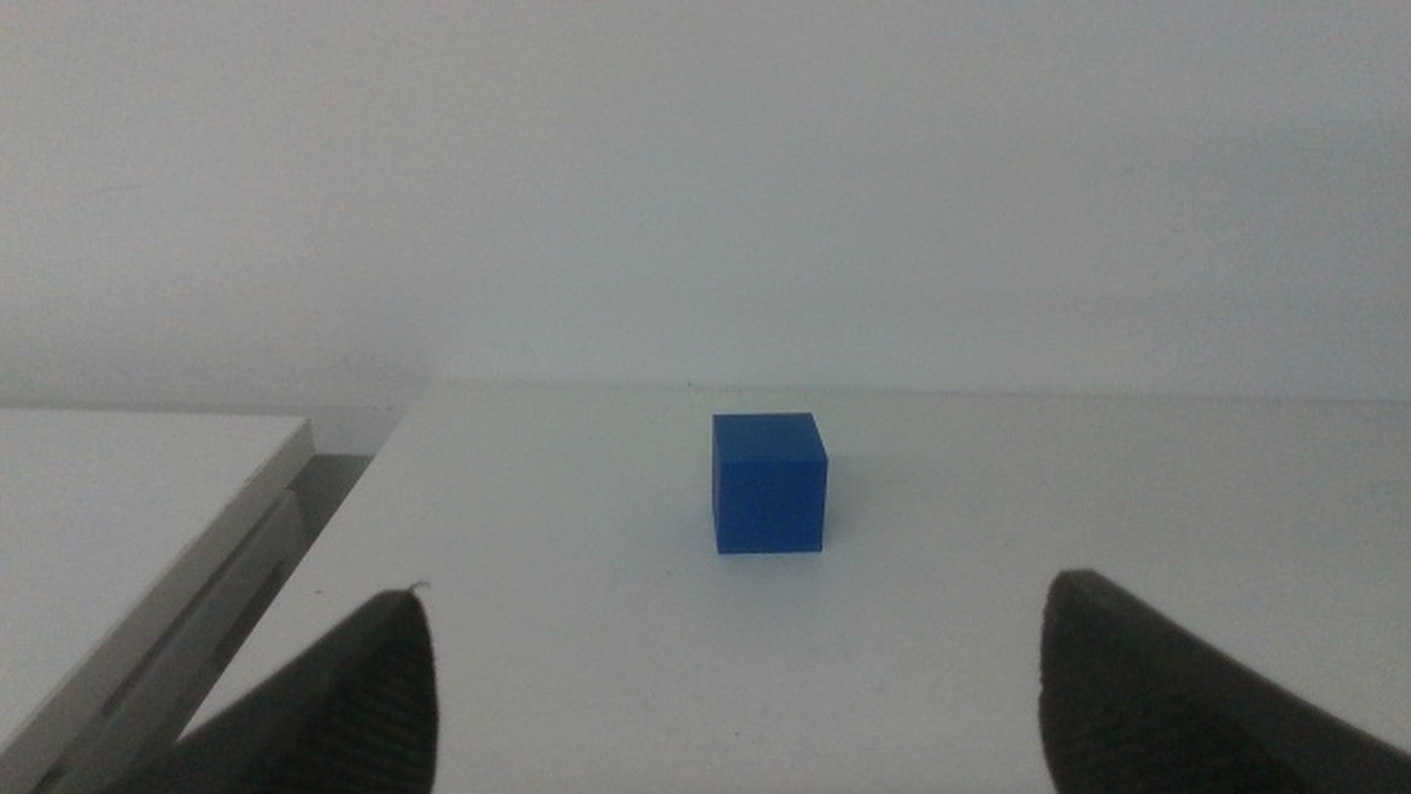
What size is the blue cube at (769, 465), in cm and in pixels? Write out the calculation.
Actual size ≈ 6.5 cm
Endpoints: (769, 415), (769, 552)
Size in the image = 552 − 415 = 137 px
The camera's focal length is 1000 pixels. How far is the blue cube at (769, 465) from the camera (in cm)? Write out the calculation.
Depth = focal length × actual size / size in the image = 1000 × 6.5 / 137 = 47.4 cm
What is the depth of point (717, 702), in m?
0.38
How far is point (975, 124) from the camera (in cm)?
56.4
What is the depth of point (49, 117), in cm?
57.2
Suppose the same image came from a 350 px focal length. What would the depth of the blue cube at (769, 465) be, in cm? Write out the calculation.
Depth = focal length × actual size / size in the image = 350 × 6.5 / 137 = 16.6 cm
